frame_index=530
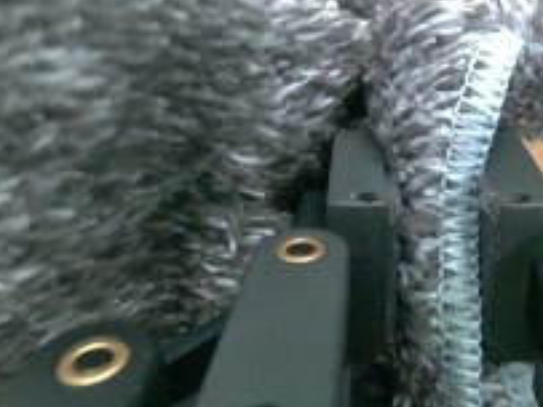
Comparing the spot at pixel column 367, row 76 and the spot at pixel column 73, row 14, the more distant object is the spot at pixel column 367, row 76.
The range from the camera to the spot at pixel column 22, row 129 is 0.083 metres.
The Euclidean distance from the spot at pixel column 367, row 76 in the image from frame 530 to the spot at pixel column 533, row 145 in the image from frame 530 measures 0.141 metres.
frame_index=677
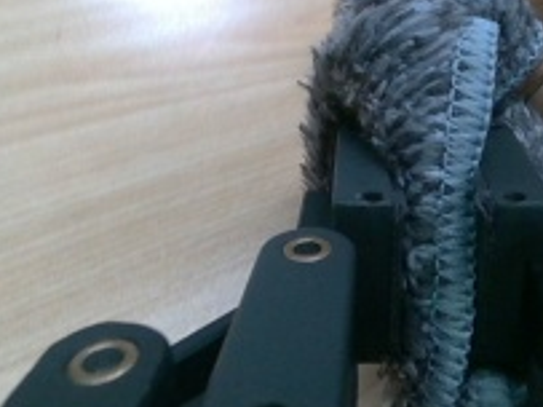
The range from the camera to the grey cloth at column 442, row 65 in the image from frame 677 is 0.092 metres.
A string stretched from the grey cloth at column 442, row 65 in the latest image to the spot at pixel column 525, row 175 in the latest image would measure 0.023 metres.
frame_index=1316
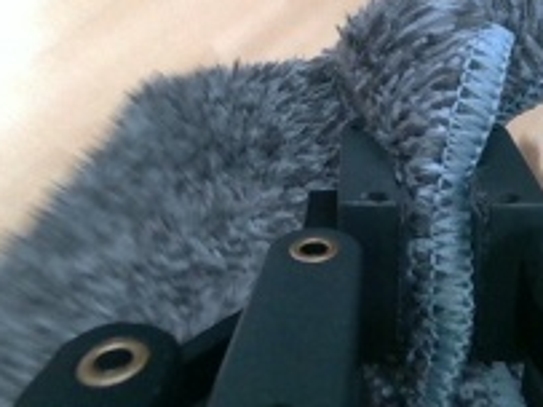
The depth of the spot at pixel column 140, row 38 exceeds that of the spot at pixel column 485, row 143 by 0.246 metres.
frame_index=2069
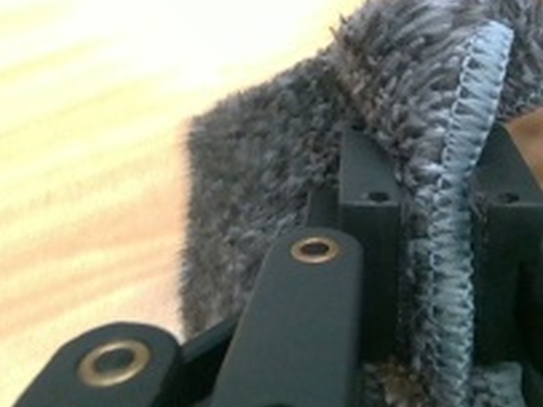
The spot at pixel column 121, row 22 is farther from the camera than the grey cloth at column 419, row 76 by 0.196 metres.
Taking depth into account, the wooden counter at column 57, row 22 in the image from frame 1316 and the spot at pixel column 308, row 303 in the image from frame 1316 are 0.325 metres apart.
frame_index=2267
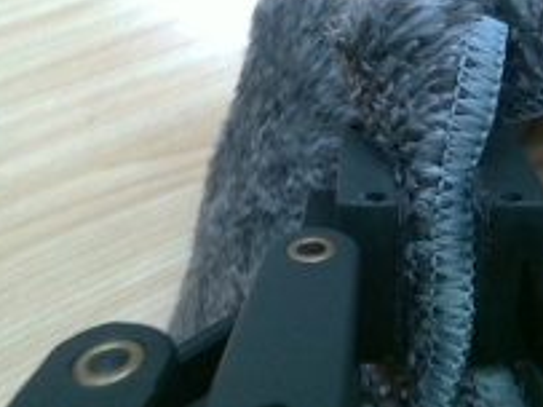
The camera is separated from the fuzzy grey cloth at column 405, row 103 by 0.095 metres.
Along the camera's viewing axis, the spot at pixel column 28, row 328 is 0.210 metres out.
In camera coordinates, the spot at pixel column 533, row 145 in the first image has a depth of 0.213 metres.
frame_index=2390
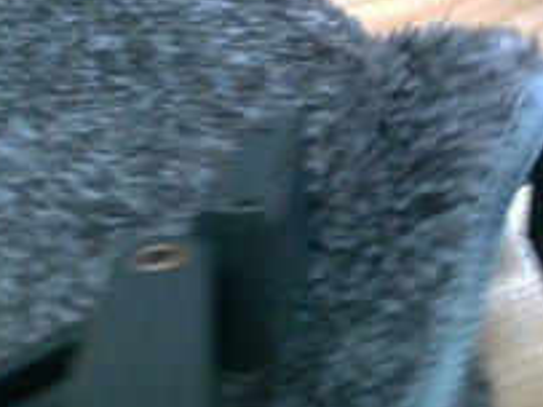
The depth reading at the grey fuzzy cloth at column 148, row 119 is 0.132 metres.
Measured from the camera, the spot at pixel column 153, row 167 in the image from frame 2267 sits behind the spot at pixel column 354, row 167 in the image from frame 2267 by 0.144 metres.
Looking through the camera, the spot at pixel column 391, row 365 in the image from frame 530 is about 0.089 metres away.
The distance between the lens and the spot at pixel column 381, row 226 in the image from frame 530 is 0.081 metres.
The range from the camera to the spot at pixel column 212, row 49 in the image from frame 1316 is 0.342 metres.
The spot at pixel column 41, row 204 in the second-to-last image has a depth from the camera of 0.236 metres.
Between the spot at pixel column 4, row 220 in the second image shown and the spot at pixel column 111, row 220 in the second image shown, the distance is 0.031 metres.
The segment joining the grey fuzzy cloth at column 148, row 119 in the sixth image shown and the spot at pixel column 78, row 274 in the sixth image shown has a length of 0.036 metres.
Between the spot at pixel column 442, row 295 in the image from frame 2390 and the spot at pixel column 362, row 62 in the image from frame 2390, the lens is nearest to the spot at pixel column 442, row 295 in the image from frame 2390.
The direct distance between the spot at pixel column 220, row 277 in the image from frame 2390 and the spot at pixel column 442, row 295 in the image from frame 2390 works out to 0.032 metres.
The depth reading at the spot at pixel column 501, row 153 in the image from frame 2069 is 0.090 metres.
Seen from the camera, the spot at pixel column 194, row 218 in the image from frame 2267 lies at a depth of 0.223 metres.
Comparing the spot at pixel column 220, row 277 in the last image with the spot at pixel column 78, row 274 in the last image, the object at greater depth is the spot at pixel column 78, row 274 in the last image.
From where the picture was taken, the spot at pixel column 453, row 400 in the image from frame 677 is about 0.082 metres away.
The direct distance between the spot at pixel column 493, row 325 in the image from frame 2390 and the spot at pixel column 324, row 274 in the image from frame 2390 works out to 0.047 metres.
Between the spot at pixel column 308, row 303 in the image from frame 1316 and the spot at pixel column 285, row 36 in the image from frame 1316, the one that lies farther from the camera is the spot at pixel column 285, row 36 in the image from frame 1316.
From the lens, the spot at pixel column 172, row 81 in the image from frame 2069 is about 0.269 metres away.
